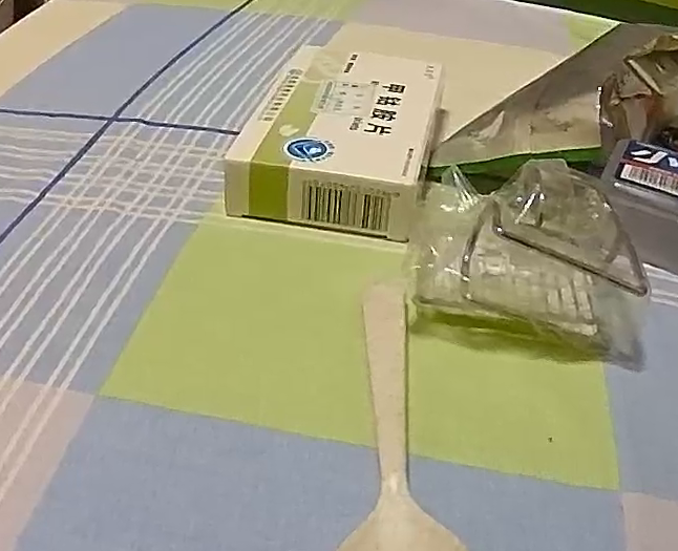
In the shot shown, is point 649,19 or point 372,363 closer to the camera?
point 372,363

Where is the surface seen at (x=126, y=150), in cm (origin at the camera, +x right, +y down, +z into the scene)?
(-9.4, -5.6, 33.5)

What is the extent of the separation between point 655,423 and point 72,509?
0.165m

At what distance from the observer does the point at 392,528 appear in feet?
0.518

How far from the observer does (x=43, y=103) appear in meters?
0.374

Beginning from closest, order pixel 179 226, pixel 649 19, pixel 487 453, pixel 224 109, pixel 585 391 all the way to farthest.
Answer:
pixel 487 453
pixel 585 391
pixel 179 226
pixel 224 109
pixel 649 19

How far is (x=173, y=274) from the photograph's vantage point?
26.3 centimetres

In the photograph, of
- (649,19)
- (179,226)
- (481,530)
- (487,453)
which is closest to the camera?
(481,530)

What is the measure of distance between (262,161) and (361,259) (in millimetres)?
51

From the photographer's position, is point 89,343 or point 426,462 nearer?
point 426,462

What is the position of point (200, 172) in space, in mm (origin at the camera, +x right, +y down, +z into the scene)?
(-57, -43, 320)

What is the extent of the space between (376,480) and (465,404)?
0.130ft

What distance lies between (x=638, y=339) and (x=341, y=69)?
184 millimetres

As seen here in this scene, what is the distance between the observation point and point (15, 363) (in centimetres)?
22.3

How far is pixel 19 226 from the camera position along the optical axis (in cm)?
28.3

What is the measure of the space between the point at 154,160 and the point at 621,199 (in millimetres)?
192

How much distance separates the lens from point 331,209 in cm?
28.4

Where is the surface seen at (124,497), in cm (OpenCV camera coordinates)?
(-5.4, 5.4, 18.4)

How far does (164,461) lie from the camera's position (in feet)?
0.641

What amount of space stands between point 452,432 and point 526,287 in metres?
0.057

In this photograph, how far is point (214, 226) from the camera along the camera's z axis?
0.946ft

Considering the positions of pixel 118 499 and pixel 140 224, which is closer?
pixel 118 499

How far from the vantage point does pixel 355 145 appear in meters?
0.296
